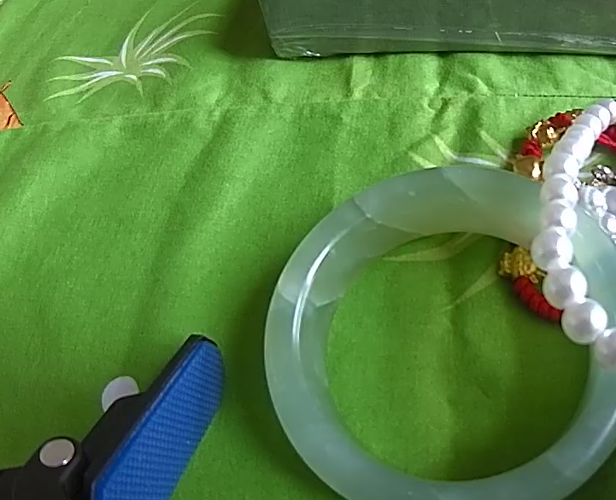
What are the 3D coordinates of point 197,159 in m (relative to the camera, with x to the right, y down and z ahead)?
(-0.035, -0.027, 0.162)

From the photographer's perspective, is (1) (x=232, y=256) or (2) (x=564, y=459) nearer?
(2) (x=564, y=459)

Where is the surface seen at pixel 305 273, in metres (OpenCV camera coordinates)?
(-0.001, 0.005, 0.110)

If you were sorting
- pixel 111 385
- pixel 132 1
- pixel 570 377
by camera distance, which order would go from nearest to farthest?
1. pixel 570 377
2. pixel 111 385
3. pixel 132 1

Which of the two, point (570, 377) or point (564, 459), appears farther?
point (570, 377)

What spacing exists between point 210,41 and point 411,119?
3.66 inches

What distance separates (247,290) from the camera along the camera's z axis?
135mm

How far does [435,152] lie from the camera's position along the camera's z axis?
14.3cm

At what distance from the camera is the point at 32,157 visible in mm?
183

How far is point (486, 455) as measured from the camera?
0.333 ft

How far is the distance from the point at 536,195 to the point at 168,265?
9.8 centimetres

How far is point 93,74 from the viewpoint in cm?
20.3

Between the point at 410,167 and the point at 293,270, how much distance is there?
0.170 ft

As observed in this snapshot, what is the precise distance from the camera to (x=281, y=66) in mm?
177

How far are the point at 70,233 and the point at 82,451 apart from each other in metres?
0.095

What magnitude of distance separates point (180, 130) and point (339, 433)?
114 millimetres

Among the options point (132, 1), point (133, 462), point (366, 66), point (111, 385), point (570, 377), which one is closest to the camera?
point (133, 462)

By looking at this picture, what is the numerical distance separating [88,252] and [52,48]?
13.6 cm

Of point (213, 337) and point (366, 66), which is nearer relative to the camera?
point (213, 337)

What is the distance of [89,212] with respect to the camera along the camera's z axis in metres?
0.161

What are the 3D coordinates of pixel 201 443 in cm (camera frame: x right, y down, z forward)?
(-2.7, 4.5, 11.8)

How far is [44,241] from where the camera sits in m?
0.160

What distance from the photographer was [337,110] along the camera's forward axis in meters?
0.159
